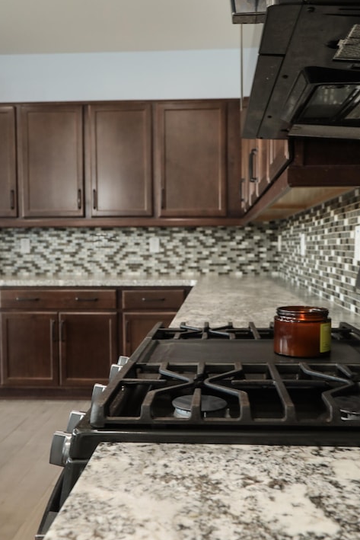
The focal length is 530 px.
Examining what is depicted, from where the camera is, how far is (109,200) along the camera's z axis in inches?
155

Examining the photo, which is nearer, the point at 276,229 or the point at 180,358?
the point at 180,358

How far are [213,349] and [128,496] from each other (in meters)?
0.65

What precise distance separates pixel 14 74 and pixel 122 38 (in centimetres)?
95

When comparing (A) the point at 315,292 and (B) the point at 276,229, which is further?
(B) the point at 276,229

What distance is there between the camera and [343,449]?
1.91 feet

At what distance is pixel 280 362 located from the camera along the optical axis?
3.22 ft

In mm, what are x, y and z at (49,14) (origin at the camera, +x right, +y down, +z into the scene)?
(-826, -1619, 3470)

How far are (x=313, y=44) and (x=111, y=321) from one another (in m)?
2.90

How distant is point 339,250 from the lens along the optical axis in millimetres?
2085

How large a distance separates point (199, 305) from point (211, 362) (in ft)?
3.73

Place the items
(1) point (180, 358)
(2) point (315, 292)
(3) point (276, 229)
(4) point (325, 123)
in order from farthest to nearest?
(3) point (276, 229)
(2) point (315, 292)
(4) point (325, 123)
(1) point (180, 358)

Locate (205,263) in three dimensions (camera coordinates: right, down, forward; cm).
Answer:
(21, -5, 418)

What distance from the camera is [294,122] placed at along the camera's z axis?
4.50 ft

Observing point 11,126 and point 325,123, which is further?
point 11,126

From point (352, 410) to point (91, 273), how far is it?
3708mm

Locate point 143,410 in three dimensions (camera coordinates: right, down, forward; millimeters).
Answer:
(-46, 176, 651)

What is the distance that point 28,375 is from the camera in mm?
3679

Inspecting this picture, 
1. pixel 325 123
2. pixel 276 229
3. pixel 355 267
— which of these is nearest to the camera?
pixel 325 123

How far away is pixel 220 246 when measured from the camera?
418 cm

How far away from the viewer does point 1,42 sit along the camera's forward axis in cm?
395

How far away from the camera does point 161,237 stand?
4200 mm

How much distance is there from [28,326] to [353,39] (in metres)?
3.21
